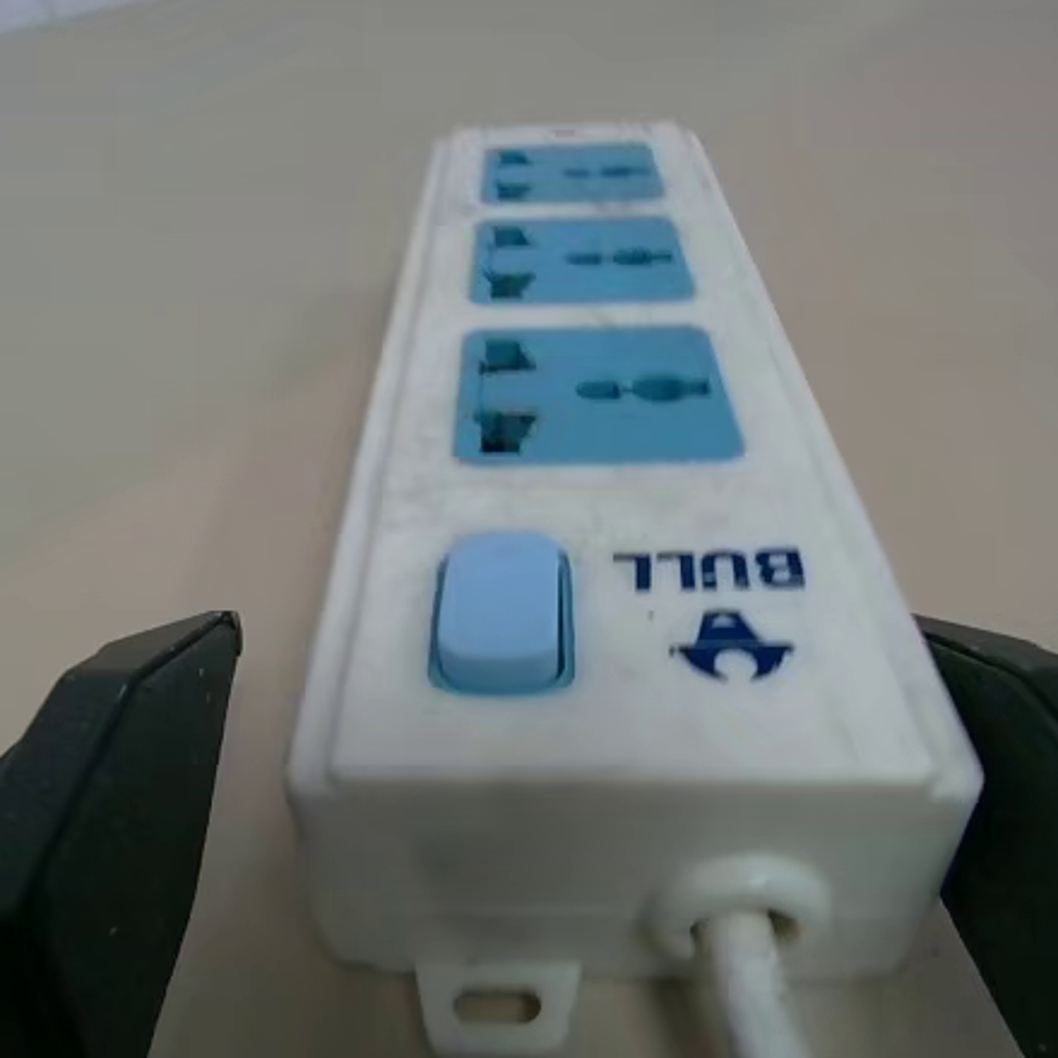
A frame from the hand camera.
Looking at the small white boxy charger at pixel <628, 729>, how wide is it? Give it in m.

It measures about 0.057 m.

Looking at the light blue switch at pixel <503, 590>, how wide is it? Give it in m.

It measures about 0.011 m.

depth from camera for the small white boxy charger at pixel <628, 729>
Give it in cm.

It's roughly 7.5 cm from the lens.

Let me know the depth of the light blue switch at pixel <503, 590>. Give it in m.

Close to 0.084 m.

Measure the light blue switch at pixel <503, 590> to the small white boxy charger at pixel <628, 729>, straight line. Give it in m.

approx 0.017 m

